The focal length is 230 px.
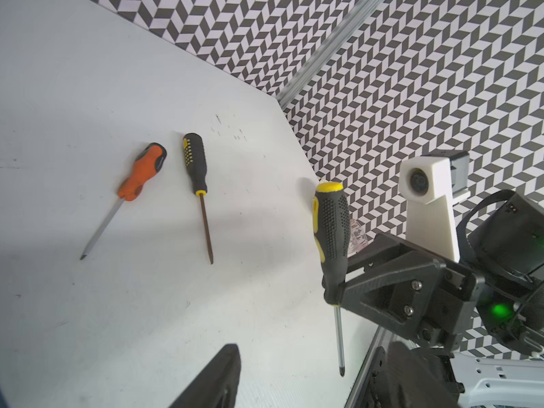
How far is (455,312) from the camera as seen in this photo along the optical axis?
150 millimetres

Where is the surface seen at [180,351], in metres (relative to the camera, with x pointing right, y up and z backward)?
(-0.093, -0.142, -0.240)

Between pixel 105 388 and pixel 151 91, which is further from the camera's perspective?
pixel 151 91

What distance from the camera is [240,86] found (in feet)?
2.12

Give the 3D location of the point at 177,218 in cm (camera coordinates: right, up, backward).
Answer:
(-12.1, -1.9, -31.7)

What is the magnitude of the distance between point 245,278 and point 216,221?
91 mm

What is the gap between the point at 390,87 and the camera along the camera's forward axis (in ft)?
2.04

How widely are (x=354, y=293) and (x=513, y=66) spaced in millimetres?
672

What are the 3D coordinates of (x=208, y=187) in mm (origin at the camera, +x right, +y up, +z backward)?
(-97, 22, -378)

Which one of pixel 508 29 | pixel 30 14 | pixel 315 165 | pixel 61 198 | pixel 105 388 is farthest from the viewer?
pixel 315 165

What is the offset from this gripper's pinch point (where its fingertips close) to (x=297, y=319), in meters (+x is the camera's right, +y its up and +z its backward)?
(0.031, -0.124, -0.275)

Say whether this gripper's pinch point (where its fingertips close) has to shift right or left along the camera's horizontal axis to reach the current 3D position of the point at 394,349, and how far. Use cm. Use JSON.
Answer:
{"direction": "right", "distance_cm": 3.2}

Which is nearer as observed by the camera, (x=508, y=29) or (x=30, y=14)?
(x=30, y=14)

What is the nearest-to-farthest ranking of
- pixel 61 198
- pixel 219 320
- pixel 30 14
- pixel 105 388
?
pixel 105 388, pixel 61 198, pixel 219 320, pixel 30 14

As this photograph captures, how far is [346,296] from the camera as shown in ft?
0.53

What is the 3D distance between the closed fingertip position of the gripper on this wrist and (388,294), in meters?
0.12

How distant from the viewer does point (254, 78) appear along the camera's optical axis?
2.218 ft

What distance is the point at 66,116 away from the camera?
293 millimetres

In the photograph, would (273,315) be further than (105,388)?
Yes

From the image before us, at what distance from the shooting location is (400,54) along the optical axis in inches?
23.66

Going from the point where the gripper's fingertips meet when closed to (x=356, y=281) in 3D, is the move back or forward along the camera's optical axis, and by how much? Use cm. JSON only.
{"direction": "forward", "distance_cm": 7.3}

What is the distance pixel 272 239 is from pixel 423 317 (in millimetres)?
284

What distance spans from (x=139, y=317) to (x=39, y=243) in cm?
10.0

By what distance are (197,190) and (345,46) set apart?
636 mm

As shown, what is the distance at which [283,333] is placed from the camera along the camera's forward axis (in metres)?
0.34

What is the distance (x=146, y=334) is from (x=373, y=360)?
0.43 m

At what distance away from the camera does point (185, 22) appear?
1.618 ft
